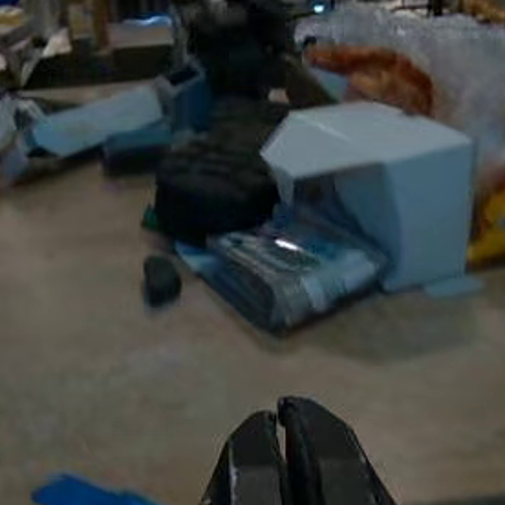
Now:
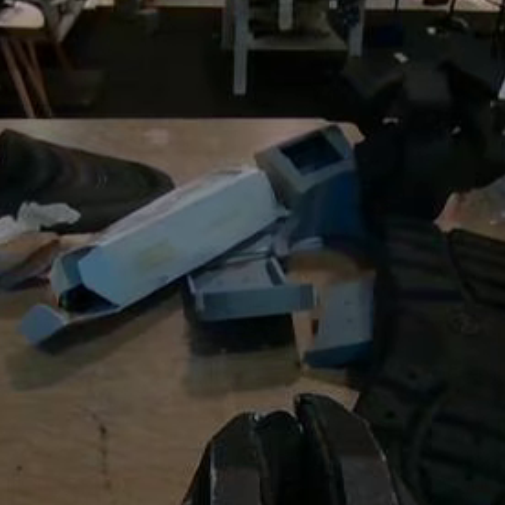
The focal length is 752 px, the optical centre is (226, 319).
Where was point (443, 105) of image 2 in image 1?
[248, 24]
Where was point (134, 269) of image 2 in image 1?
[66, 136]
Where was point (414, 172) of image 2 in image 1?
[239, 71]
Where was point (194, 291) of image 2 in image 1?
[105, 151]
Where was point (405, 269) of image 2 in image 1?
[224, 115]
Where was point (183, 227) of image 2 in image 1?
[96, 115]
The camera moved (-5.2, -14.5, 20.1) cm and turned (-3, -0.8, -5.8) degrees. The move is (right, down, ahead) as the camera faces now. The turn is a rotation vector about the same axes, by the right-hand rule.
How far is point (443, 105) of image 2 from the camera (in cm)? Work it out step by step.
In image 1: (248, 24)
Lens distortion: small
Without the rotation = (248, 24) rotated by (3, 0.8, 5.8) degrees = (292, -18)
Shift in x = 292 - 443 = -151 px
Pixels from centre = 292 - 226 = 66 px
Depth = (focal length × move right - pixels from centre × move ahead) / shift = (752 × (-5.2) - 66 × 20.1) / (-151) = (-3910.4 - 1326.6) / (-151) = -5237 / (-151) = 34.7 cm
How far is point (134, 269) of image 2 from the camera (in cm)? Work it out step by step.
In image 1: (66, 136)
Lens distortion: small
Without the rotation = (66, 136) rotated by (3, 0.8, 5.8) degrees = (96, 79)
Shift in y = 79 - 269 = -190 px
Pixels from centre = 79 - 319 = -240 px
Depth = (focal length × move down - pixels from centre × move ahead) / shift = (752 × (-14.5) - (-240) × 20.1) / (-190) = (-10904 - (-4824)) / (-190) = -6080 / (-190) = 32.0 cm
